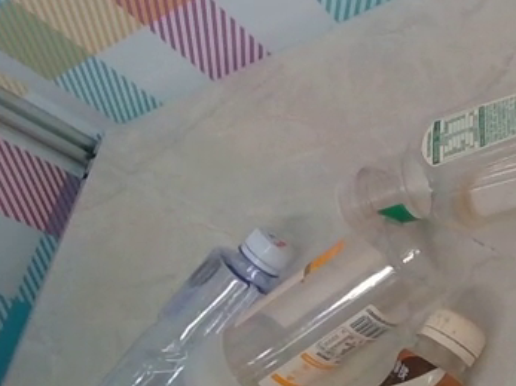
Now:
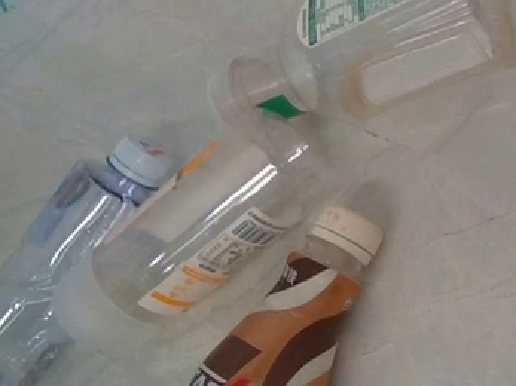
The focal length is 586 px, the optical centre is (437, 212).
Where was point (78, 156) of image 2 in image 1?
[208, 240]
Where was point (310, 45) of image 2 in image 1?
[433, 164]
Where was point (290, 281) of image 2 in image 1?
[401, 377]
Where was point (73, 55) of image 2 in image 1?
[209, 149]
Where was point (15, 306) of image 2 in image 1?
[145, 374]
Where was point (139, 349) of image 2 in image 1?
out of view
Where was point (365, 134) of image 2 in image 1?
[471, 242]
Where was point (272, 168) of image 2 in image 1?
[391, 270]
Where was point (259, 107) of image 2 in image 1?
[380, 213]
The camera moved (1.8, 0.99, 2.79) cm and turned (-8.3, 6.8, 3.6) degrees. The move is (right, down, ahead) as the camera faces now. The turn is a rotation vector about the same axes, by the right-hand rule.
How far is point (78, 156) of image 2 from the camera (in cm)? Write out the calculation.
Match in image 1: (208, 240)
Lens distortion: small
Corrected for the turn = (208, 240) rotated by (8.3, -6.8, -3.6) degrees = (123, 172)
Disparity in x = 123 - 78 = 45 px
Pixels from centre = 123 - 437 = -314 px
Depth = (focal length × move right - pixels from centre × move ahead) / disparity = (586 × 1.8 - (-314) × 2.79) / 45 = (1054.8 - (-876.06)) / 45 = 1930.86 / 45 = 42.9 cm
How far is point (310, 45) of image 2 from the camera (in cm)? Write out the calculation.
Match in image 1: (433, 164)
Lens distortion: small
Corrected for the turn = (433, 164) rotated by (8.3, -6.8, -3.6) degrees = (356, 79)
Disparity in x = 356 - 310 = 46 px
Pixels from centre = 356 - 437 = -81 px
Depth = (focal length × move right - pixels from centre × move ahead) / disparity = (586 × 1.8 - (-81) × 2.79) / 46 = (1054.8 - (-225.99)) / 46 = 1280.79 / 46 = 27.8 cm
